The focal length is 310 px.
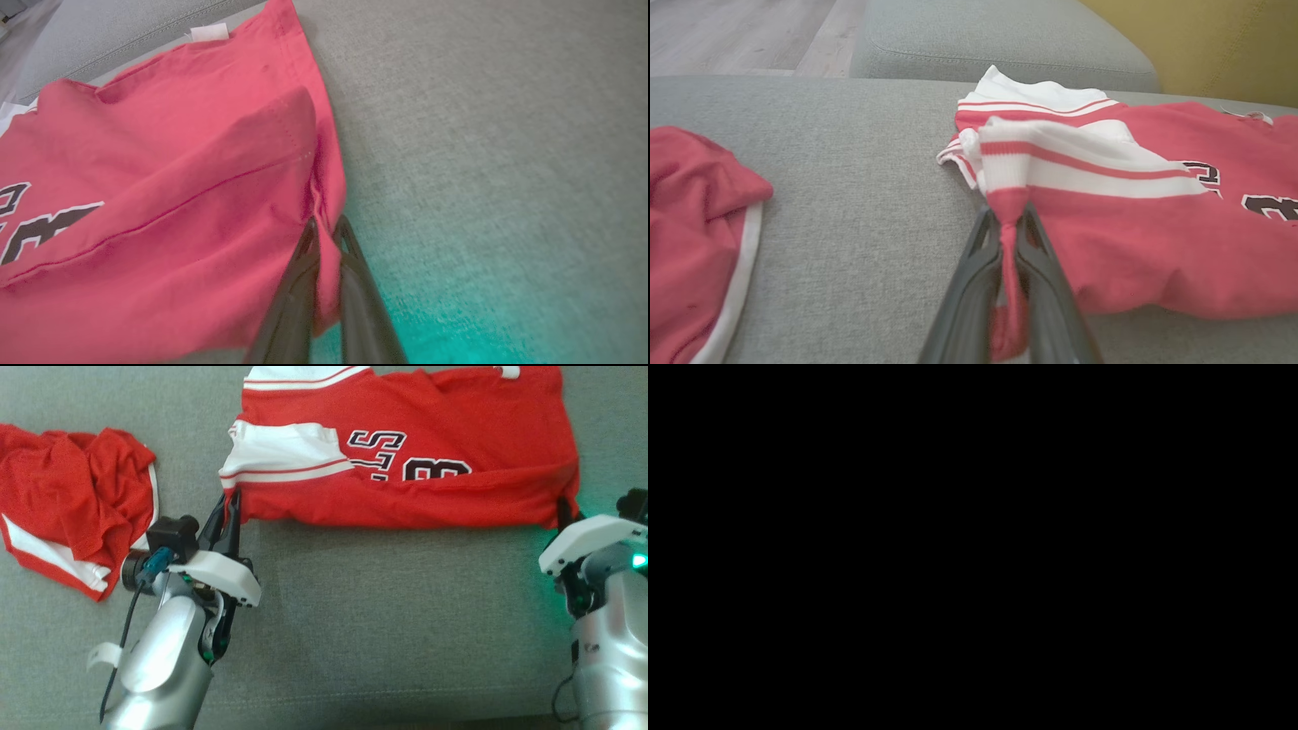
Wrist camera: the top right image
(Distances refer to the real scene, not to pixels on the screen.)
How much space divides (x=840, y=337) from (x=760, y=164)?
0.418ft

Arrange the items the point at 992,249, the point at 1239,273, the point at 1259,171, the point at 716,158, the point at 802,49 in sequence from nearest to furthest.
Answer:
1. the point at 992,249
2. the point at 1239,273
3. the point at 716,158
4. the point at 1259,171
5. the point at 802,49

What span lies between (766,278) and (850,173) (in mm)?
73

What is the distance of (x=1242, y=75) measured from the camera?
49.3 cm

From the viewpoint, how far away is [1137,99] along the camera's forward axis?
339mm

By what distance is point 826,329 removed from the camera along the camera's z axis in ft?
0.43

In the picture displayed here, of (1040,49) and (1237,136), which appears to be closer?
(1237,136)

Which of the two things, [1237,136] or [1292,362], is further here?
[1237,136]

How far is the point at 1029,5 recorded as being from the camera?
605 millimetres

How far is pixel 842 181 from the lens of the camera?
7.61 inches

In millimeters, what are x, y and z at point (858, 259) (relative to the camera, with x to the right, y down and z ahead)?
(-55, 38, 156)

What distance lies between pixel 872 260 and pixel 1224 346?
0.18 m

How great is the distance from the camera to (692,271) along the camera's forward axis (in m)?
0.12

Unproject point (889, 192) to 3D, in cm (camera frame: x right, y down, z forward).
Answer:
(-4.9, 0.6, 18.9)

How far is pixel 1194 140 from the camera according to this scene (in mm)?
240

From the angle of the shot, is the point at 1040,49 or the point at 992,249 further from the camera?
the point at 1040,49

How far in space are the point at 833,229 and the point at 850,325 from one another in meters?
0.05

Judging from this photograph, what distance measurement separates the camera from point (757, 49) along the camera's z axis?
1129 mm

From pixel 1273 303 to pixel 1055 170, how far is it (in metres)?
0.12

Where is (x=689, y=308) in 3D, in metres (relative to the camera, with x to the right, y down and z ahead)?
(-0.102, 0.045, 0.117)

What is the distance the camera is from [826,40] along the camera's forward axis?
1239 millimetres

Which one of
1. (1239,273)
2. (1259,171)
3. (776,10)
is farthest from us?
(776,10)

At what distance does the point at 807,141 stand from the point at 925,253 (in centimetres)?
12.4
